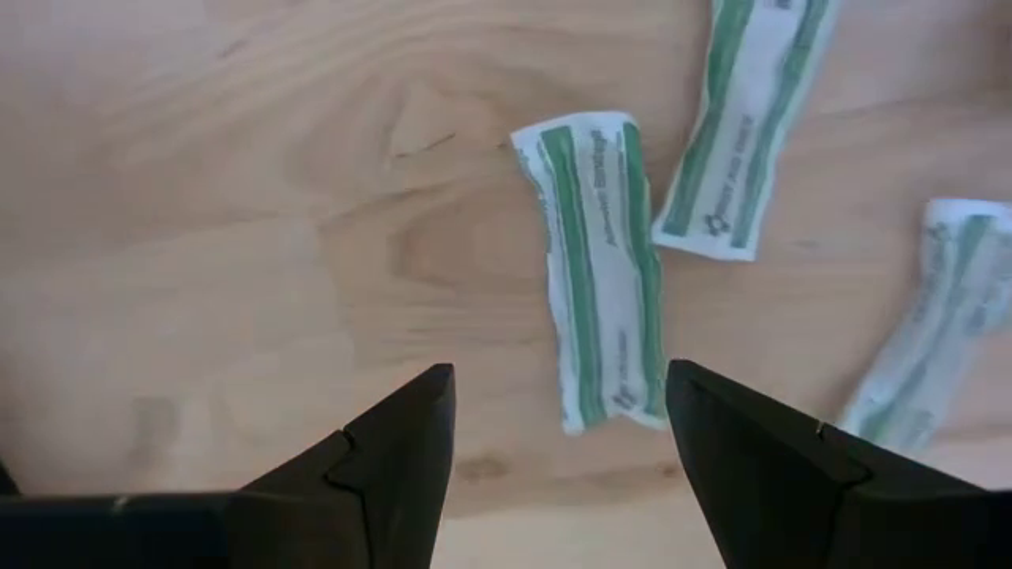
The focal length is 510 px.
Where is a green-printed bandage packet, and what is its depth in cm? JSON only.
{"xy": [577, 150], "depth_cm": 12.2}
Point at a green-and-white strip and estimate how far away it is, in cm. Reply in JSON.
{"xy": [894, 413], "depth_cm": 14.2}
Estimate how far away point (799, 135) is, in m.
0.118
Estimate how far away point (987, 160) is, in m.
0.118
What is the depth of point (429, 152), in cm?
12.5
